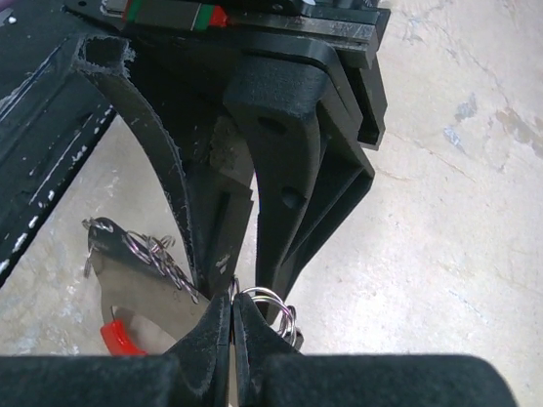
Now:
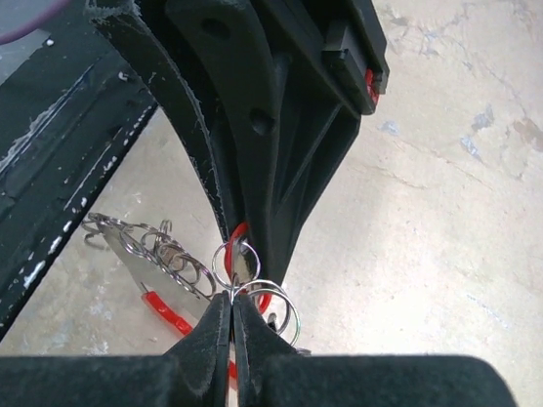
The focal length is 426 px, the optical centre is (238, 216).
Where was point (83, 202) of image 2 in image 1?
[50, 195]
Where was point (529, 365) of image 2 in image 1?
[509, 361]
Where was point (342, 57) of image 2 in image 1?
moved
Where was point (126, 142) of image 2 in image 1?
[97, 131]
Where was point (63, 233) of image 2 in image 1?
[29, 230]
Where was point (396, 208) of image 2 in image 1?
[379, 201]
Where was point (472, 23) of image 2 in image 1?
[456, 9]
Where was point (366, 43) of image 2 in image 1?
moved
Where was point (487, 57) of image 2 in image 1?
[471, 44]
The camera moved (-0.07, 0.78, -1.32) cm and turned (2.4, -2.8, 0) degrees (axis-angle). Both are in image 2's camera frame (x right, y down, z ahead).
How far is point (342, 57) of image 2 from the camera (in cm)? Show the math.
Same point in image 1: it moved, so can't triangulate
Estimated depth: about 13.1 cm
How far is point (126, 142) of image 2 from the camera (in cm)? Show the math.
Same point in image 1: (97, 131)
Lens distortion: small
Without the rotation = (97, 131) rotated by (-2.4, 2.8, 0) degrees = (121, 151)
Parallax in y = 151 - 142 = 9 px, too small to triangulate
Estimated depth: about 31.5 cm
